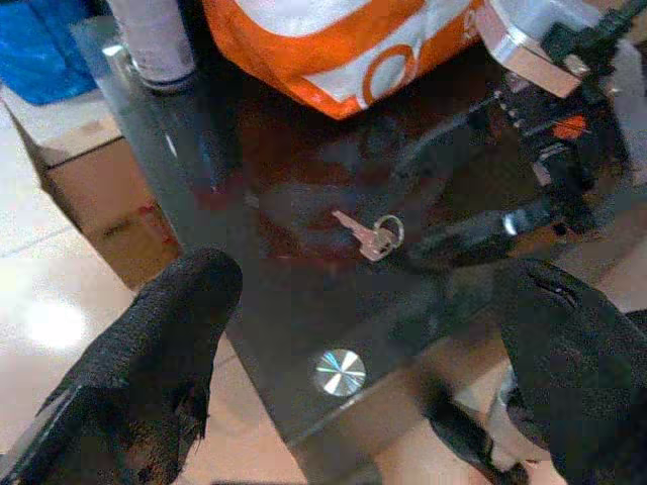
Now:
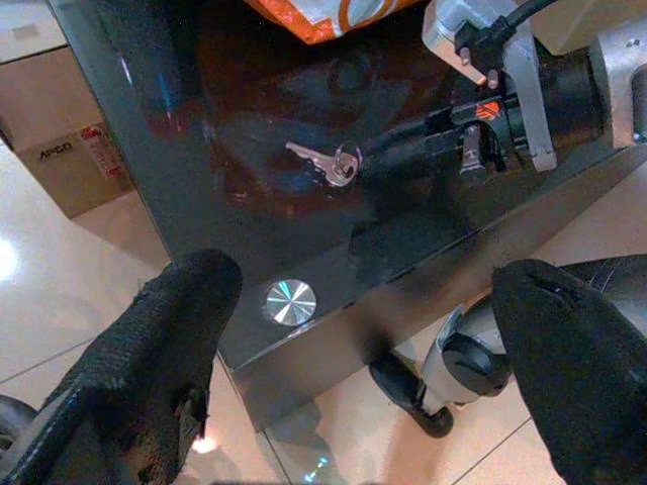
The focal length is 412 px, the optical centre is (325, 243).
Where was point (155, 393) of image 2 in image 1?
on the gripper
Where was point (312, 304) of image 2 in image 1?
[362, 374]
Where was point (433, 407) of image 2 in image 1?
[503, 464]
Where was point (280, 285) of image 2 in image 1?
[328, 356]
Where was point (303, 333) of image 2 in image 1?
[356, 403]
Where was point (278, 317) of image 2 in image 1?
[329, 388]
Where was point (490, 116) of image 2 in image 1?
moved
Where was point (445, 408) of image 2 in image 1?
[518, 465]
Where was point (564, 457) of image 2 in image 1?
on the gripper
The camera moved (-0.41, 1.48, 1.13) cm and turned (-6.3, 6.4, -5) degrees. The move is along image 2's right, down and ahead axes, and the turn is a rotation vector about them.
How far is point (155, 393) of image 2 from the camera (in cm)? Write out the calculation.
Match in image 1: it moves with the camera, so can't triangulate
Depth ≈ 6.3 cm
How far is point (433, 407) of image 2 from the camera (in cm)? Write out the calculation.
Match in image 1: (503, 464)
Lens distortion: small
Without the rotation = (503, 464) rotated by (6.3, -6.4, 5) degrees = (427, 413)
Shift in x = 427 - 433 = -6 px, too small to triangulate
Depth ≈ 67.6 cm
